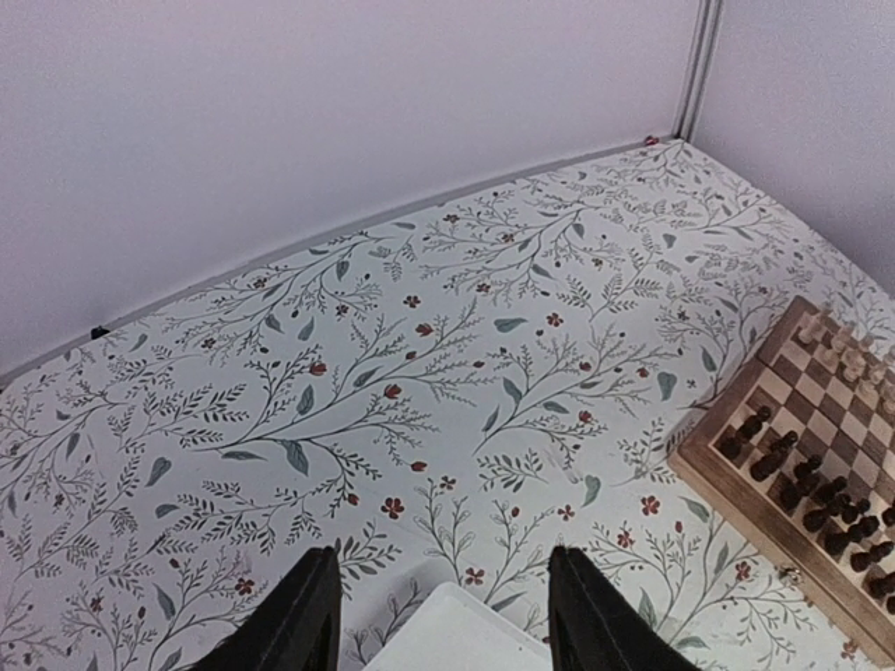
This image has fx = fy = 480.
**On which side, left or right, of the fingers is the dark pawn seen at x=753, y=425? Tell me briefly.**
That's right.

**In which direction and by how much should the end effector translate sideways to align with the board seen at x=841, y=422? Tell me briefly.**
37 cm right or so.

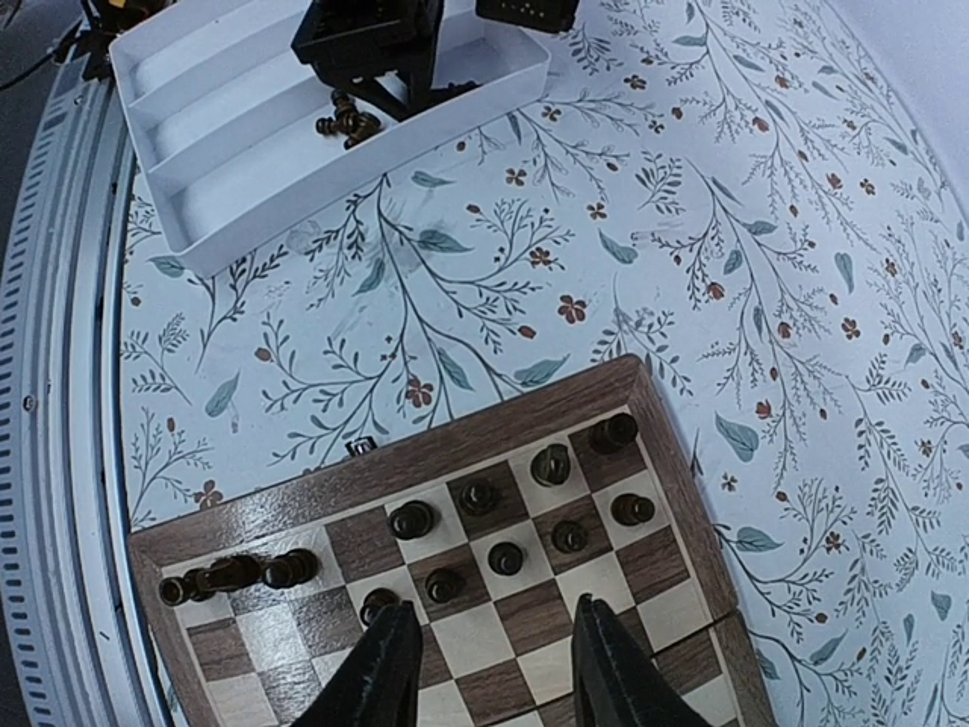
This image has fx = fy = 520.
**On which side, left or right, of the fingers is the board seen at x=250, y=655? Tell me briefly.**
That's left.

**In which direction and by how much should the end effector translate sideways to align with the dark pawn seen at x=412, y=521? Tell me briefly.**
3 cm left or so.

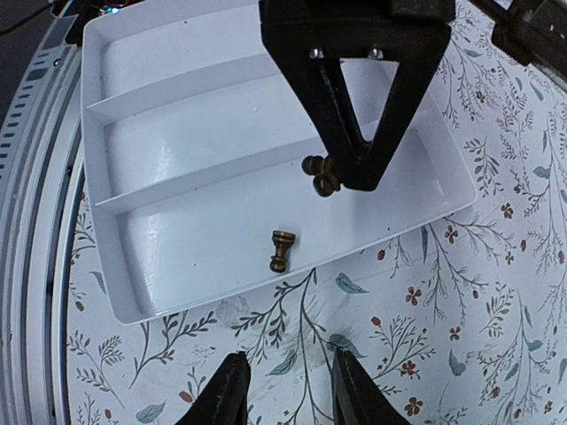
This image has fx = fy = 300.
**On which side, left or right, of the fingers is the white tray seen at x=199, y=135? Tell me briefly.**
That's left.

